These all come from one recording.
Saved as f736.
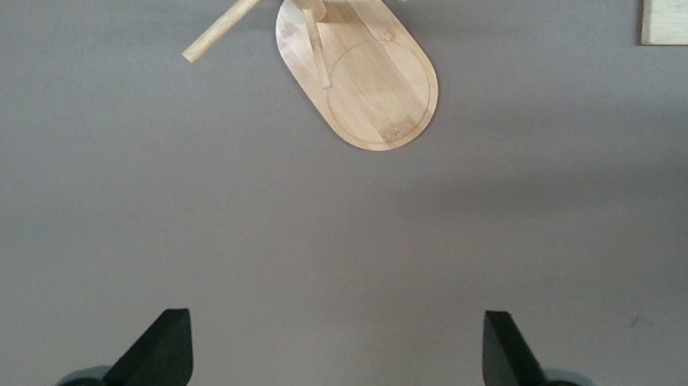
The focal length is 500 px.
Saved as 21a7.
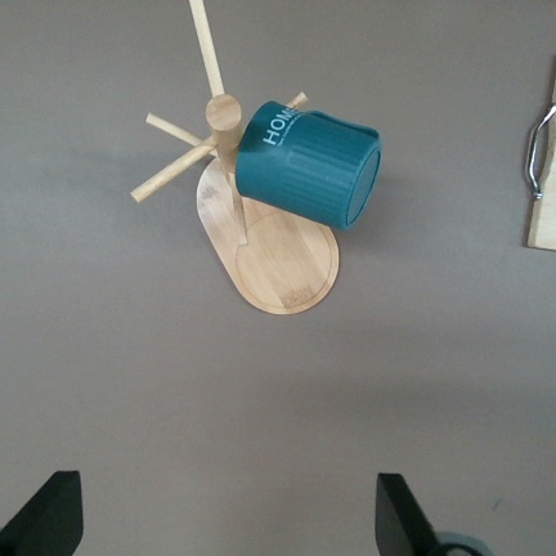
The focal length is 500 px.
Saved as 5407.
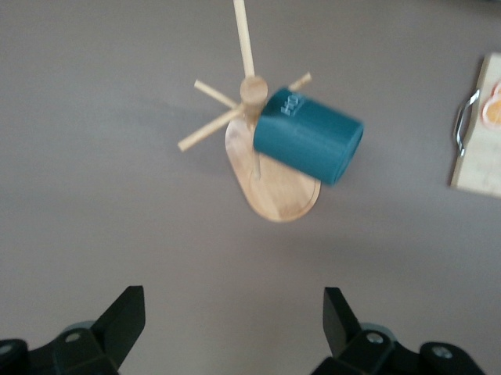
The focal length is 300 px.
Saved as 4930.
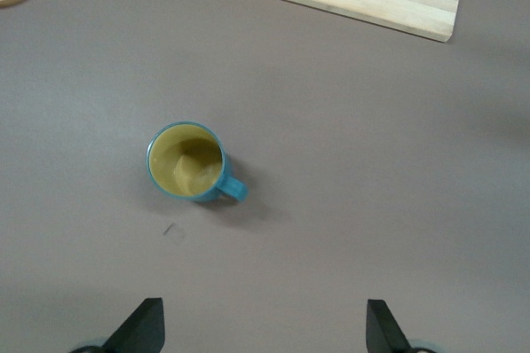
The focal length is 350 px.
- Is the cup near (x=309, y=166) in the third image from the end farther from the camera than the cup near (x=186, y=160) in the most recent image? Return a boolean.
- False
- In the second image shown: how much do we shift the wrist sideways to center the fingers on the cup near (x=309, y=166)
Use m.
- 0.047 meters right.
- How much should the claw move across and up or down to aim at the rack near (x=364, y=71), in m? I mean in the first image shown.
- 0.006 meters right, then 0.120 meters up.
